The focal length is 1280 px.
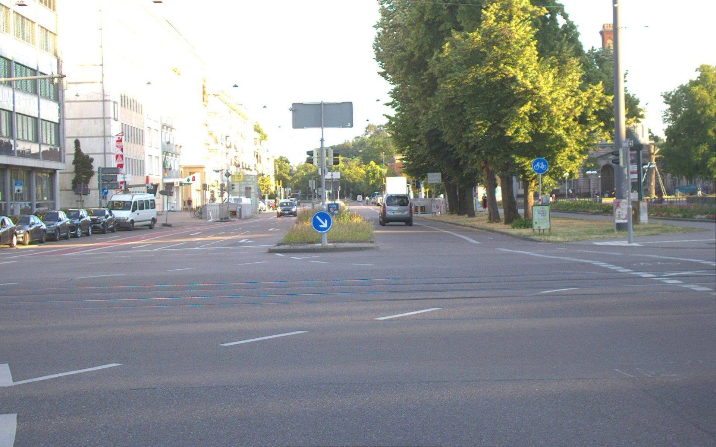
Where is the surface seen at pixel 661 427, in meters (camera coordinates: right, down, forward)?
(2.10, 1.42, 8.77)

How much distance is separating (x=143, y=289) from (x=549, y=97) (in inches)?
1307

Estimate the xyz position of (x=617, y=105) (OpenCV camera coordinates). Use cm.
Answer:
(1171, -503, 5721)

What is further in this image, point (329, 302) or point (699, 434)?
point (329, 302)

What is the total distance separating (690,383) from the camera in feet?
34.8

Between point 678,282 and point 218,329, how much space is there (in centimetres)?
864

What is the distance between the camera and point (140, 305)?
1840cm

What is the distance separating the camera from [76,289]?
22030 millimetres

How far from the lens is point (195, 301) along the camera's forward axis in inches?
745

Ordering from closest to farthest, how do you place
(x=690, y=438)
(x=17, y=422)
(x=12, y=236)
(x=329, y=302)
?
(x=690, y=438), (x=17, y=422), (x=329, y=302), (x=12, y=236)

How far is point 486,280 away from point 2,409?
44.0 ft

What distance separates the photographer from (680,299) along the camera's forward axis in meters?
17.3

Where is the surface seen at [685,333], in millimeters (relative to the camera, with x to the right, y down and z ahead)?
(3577, 1233, 13851)

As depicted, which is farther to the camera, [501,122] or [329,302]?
[501,122]

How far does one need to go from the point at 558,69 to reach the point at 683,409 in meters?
47.7

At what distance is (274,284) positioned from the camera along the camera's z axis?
2206 centimetres

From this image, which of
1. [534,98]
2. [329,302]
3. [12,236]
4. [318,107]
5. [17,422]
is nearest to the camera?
[17,422]

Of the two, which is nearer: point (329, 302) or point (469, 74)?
point (329, 302)

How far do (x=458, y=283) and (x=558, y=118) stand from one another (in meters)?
34.7

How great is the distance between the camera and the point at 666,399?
985cm

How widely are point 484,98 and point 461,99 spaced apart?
113 cm

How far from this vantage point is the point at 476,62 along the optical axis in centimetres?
5593

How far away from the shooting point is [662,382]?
10.7m
